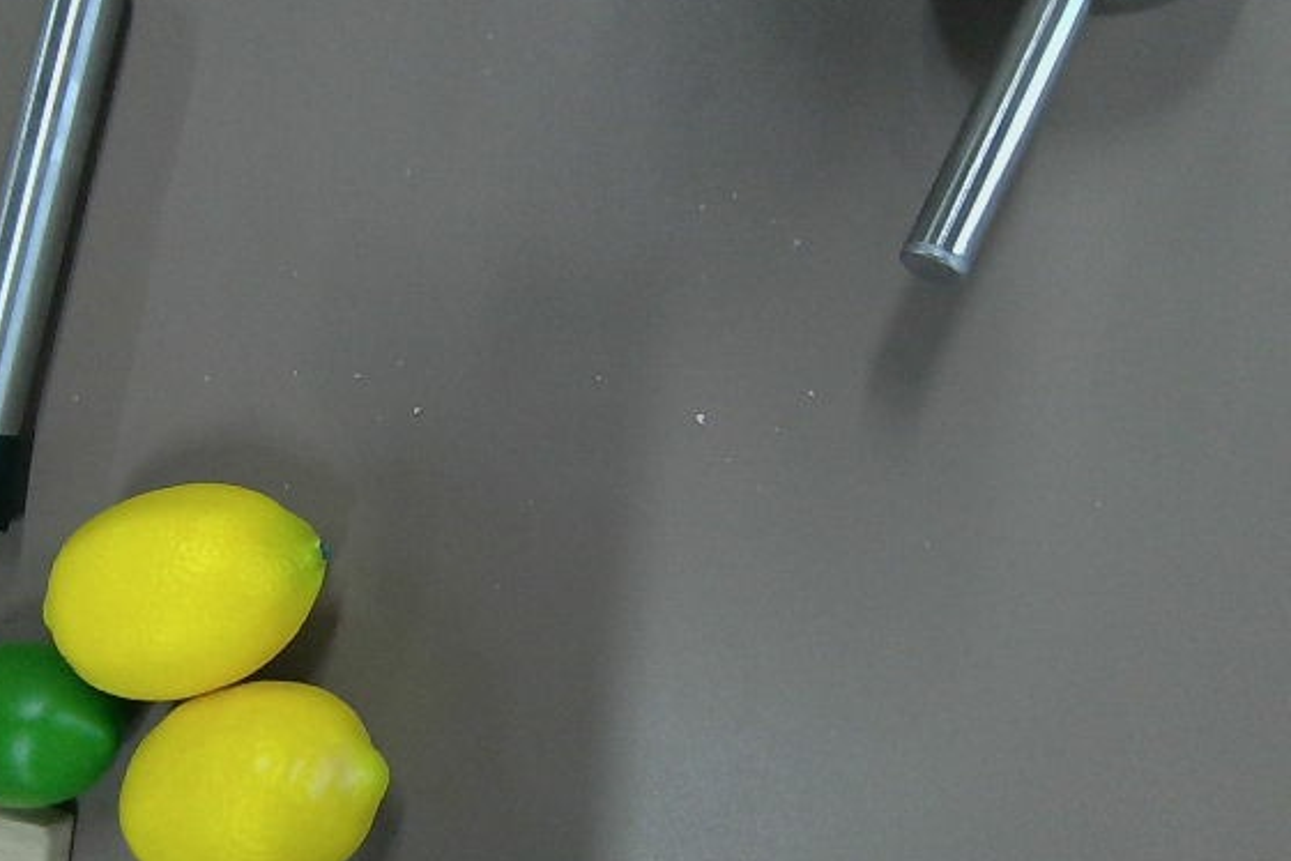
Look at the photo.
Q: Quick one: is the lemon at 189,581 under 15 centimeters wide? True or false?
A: true
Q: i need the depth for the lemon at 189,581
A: around 32.1 centimeters
